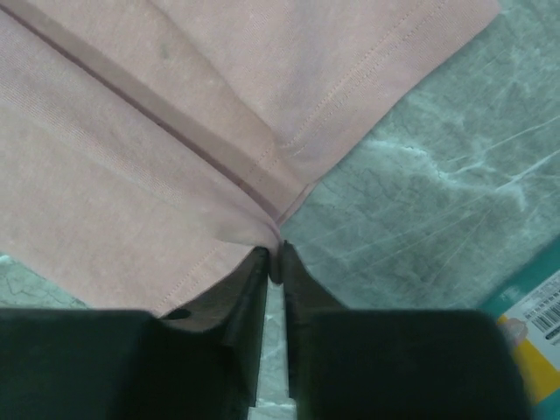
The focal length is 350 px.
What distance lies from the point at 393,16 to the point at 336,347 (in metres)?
0.141

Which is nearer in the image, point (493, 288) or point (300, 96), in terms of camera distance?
point (300, 96)

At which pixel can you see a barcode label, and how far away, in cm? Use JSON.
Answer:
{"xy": [542, 317], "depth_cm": 17.7}

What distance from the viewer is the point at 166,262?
17.5cm

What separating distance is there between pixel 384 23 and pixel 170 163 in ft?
0.349

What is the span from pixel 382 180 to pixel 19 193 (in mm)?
174

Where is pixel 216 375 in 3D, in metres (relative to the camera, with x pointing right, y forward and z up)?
(-0.014, 0.070, -0.034)

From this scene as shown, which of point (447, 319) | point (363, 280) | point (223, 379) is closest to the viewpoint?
point (447, 319)

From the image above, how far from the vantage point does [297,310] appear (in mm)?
79

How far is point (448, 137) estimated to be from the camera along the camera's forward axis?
0.174 meters

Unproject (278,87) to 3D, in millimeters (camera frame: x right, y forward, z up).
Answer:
(-3, 140, 49)

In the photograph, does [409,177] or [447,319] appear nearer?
[447,319]

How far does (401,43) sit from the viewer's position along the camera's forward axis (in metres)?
0.142

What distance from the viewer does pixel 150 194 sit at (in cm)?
16.2

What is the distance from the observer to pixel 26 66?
134 millimetres

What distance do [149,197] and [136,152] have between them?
0.026 m

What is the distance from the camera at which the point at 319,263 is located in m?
0.193

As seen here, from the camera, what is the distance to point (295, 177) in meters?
0.168
